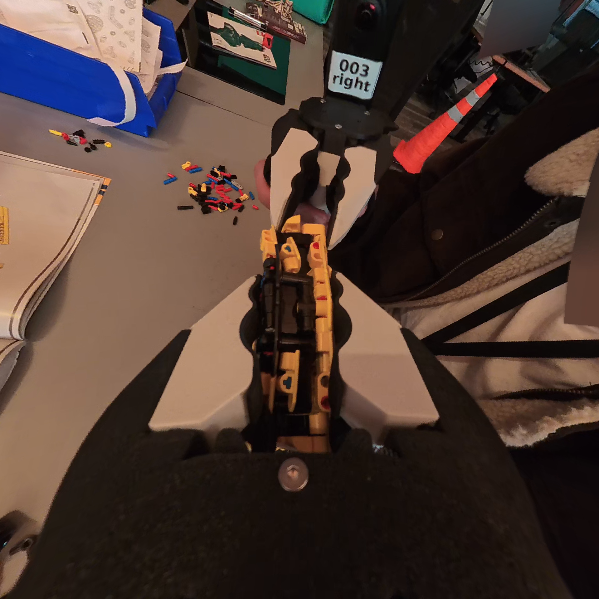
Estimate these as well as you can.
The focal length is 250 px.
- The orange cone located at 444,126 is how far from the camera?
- 72.4 inches or so.
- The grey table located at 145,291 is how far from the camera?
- 13.2 inches or so.
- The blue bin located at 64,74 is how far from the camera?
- 14.3 inches or so.
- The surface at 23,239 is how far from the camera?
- 12.1 inches or so.
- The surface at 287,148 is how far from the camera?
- 7.2 inches or so.
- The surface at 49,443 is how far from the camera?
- 9.6 inches or so.
